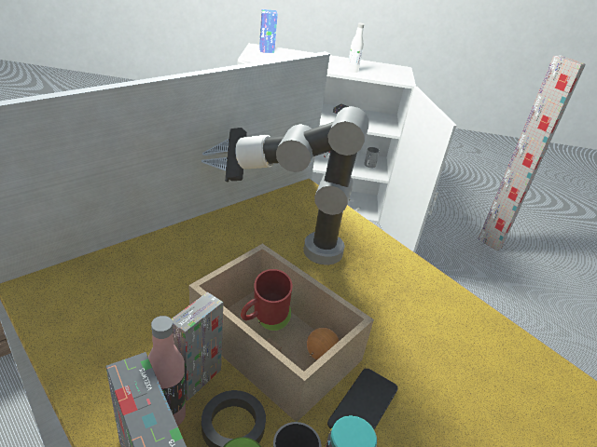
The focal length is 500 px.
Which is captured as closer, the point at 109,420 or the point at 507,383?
the point at 109,420

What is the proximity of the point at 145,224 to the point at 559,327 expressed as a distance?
2.075 metres

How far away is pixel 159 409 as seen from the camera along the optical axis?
0.660 m

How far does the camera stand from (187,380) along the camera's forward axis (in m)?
0.860

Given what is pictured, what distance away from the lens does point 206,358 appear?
88.6 centimetres

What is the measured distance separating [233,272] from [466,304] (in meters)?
0.564

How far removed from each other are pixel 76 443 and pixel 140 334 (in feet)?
0.784

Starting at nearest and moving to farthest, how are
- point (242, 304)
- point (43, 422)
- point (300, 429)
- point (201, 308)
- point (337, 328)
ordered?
point (300, 429) < point (201, 308) < point (337, 328) < point (242, 304) < point (43, 422)

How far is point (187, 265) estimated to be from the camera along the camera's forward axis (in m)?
1.183

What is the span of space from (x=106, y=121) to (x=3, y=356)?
137.4cm

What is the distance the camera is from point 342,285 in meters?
1.189

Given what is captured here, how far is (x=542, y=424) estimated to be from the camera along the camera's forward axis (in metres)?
0.940

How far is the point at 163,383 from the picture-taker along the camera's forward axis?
77.2cm

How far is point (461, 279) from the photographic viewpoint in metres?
2.616

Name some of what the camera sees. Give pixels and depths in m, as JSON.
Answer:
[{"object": "mug", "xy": [270, 291], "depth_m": 1.010}, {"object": "box", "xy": [200, 341], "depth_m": 0.839}, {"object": "phone", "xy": [366, 399], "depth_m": 0.931}]

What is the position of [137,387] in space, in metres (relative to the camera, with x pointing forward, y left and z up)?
(0.682, 0.220, -0.226)

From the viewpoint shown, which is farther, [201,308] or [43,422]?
[43,422]

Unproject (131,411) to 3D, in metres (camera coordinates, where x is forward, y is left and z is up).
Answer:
(0.653, 0.219, -0.247)
